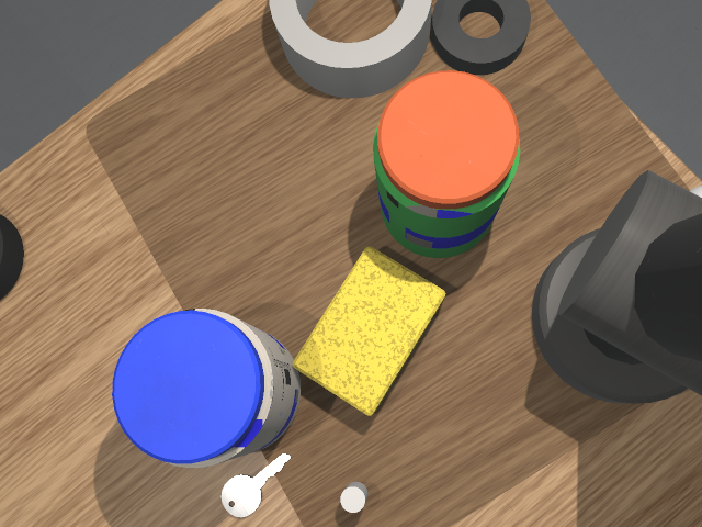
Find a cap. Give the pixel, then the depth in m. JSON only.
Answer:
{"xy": [354, 496], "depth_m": 0.441}

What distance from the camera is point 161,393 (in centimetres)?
36.6

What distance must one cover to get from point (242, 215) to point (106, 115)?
13.4 cm

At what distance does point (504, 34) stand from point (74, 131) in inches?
12.84

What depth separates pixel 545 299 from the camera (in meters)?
0.450

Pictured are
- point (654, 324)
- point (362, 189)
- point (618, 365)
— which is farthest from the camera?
point (362, 189)

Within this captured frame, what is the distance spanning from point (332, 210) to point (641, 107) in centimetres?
99.8

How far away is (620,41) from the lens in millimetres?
1332

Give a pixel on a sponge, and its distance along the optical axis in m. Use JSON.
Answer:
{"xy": [370, 331], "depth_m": 0.454}

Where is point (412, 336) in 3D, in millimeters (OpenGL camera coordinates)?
(39, -46, -451)

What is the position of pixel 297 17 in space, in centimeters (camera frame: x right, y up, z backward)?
(-3.7, 16.9, -48.7)

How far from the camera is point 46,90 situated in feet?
4.617

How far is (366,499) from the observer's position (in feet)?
1.527

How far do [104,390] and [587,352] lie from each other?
32.6 cm

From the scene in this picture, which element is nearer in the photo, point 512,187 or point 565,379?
point 565,379

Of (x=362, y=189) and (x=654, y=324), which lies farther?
(x=362, y=189)

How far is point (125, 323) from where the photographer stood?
1.654 feet

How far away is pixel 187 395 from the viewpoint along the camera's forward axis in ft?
1.195

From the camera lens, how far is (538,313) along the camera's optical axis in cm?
45.6

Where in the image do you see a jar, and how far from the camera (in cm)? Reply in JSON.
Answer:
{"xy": [204, 389], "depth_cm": 36.4}
